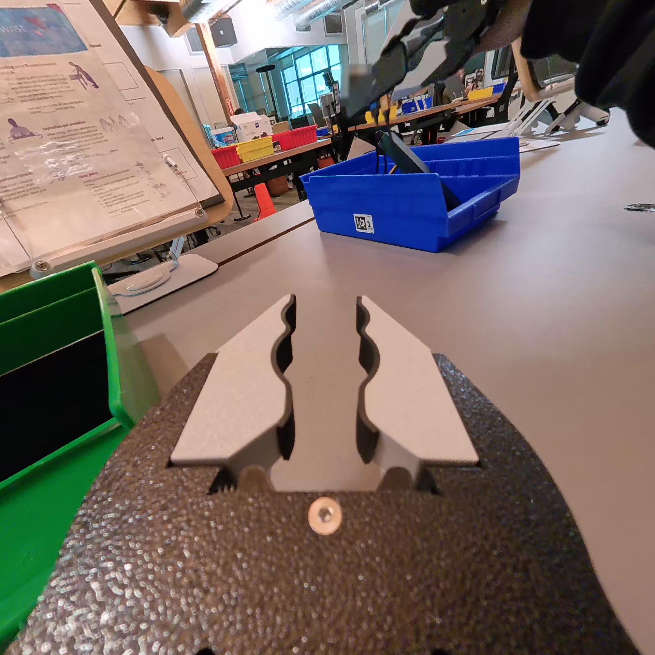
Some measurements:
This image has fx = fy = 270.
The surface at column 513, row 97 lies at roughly 4.328m from the camera.
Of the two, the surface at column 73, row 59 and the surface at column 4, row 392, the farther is the surface at column 73, row 59.
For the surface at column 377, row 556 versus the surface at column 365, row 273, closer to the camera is the surface at column 377, row 556.
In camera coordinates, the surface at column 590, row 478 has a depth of 0.145m.
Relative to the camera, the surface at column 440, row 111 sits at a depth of 3.016m.
